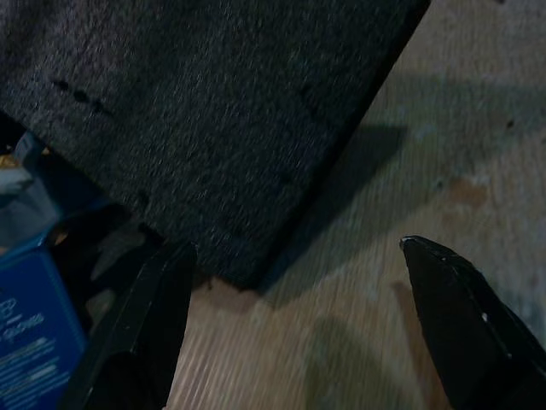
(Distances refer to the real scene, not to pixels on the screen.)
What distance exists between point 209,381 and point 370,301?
0.235 feet

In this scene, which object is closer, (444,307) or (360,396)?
(444,307)

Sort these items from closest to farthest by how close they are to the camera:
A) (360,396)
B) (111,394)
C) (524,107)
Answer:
(111,394) → (360,396) → (524,107)

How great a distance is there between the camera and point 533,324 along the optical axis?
0.381 ft

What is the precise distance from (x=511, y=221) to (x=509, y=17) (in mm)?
141

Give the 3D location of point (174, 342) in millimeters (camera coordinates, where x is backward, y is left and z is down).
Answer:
(-84, 25, 33)

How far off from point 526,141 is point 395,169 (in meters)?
0.057

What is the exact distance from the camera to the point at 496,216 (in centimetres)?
14.2

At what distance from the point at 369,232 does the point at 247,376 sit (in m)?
0.078

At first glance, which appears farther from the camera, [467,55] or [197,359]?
[467,55]

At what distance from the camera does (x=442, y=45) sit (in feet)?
0.703

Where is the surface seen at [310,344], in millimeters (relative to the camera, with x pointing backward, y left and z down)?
(-136, -13, 54)

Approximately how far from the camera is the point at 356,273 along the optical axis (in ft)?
0.478

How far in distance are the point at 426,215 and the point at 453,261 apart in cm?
7.0

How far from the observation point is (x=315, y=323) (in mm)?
140

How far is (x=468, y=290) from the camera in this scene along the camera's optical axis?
0.248ft

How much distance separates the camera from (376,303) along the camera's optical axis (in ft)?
0.447

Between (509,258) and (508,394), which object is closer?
(508,394)

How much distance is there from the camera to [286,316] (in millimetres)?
144

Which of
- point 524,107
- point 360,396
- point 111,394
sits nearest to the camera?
point 111,394

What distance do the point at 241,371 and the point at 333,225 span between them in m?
0.072

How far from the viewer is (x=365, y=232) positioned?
15.5 centimetres

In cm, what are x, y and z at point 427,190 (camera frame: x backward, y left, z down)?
(-15.8, -6.8, -0.7)
